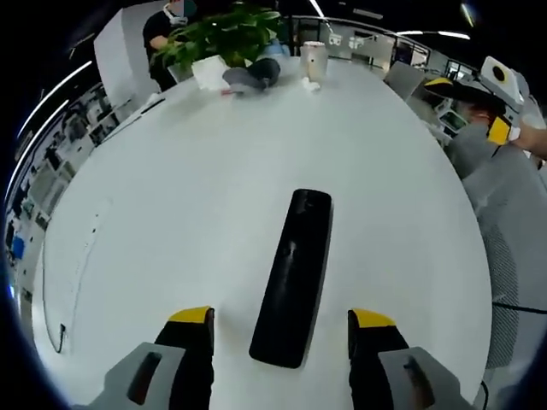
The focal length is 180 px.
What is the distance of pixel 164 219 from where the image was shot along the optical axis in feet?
0.599

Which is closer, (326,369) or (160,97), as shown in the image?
(326,369)

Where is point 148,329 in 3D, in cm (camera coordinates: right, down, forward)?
(-13.4, 10.8, 11.6)

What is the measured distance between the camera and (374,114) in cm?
30.7

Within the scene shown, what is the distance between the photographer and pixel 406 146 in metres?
0.246

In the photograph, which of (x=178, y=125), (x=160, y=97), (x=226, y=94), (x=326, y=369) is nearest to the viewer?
(x=326, y=369)

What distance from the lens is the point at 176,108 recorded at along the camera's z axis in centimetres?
39.7

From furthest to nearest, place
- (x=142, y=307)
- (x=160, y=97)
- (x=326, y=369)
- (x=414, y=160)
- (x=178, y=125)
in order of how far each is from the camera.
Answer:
(x=160, y=97), (x=178, y=125), (x=414, y=160), (x=142, y=307), (x=326, y=369)

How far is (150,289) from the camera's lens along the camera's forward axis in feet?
0.454

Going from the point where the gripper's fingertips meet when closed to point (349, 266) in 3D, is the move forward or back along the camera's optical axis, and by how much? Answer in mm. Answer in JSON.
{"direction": "forward", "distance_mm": 24}

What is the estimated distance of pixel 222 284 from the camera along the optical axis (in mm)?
144

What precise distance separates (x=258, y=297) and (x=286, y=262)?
0.124 ft

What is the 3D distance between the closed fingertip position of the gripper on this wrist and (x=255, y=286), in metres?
0.028

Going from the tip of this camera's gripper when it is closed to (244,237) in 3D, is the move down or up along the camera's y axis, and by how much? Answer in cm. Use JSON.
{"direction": "up", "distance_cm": 3.4}

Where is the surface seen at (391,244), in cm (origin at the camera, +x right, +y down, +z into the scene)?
(10.7, 2.4, 15.6)

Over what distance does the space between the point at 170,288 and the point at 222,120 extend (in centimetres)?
30.9

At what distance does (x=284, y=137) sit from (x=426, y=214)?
0.226m

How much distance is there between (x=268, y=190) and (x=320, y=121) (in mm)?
181

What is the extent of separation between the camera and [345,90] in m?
0.391

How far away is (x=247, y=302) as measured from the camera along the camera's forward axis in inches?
5.33

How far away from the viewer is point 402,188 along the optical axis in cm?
19.4

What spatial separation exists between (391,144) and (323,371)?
32.1cm

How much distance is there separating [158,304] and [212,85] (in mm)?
586

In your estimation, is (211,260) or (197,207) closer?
(211,260)

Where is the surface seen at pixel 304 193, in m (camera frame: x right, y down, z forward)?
(0.020, -0.026, 0.175)

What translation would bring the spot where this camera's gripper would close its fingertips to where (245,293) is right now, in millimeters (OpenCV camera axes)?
(-29, 10, 15)

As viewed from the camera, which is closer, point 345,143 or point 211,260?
point 211,260
